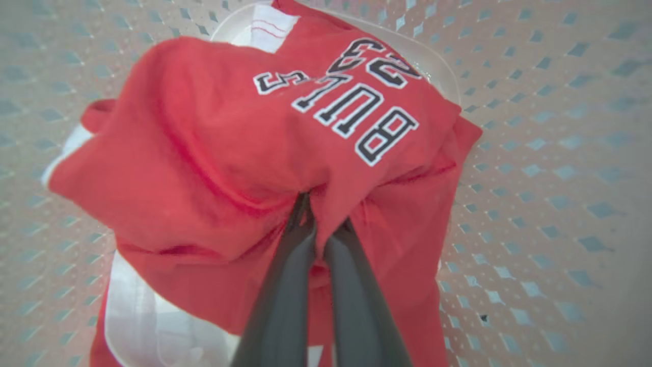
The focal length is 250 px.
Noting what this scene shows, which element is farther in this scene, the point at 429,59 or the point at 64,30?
the point at 429,59

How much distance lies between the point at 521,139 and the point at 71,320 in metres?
0.25

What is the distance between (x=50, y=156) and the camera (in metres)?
0.11

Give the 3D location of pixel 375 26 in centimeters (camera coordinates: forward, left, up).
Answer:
(16.1, -3.2, 9.8)

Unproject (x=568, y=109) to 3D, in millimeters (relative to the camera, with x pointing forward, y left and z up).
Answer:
(89, -90, 24)

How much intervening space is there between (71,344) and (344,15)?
0.25 m

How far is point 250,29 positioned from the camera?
164mm

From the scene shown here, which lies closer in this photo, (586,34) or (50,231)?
(586,34)

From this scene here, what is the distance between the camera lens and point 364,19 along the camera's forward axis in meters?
0.16

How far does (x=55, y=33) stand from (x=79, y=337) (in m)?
0.16

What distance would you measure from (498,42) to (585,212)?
84mm

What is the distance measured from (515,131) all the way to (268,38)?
148 mm

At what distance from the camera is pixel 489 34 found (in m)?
0.12

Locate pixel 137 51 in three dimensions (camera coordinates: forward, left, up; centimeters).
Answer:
(13.5, 10.6, 7.0)

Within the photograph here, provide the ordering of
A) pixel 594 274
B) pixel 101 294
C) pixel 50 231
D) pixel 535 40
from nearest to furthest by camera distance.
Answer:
pixel 594 274, pixel 535 40, pixel 50 231, pixel 101 294

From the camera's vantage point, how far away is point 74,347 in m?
0.13

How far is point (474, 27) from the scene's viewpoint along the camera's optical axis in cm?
12.3

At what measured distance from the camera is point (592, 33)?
0.257 ft

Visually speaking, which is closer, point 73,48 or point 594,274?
point 594,274

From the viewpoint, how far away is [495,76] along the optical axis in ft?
0.40

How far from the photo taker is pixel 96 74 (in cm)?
12.0

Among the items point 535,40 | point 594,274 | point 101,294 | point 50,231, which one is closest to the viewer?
point 594,274

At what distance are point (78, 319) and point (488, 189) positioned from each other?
0.24 metres
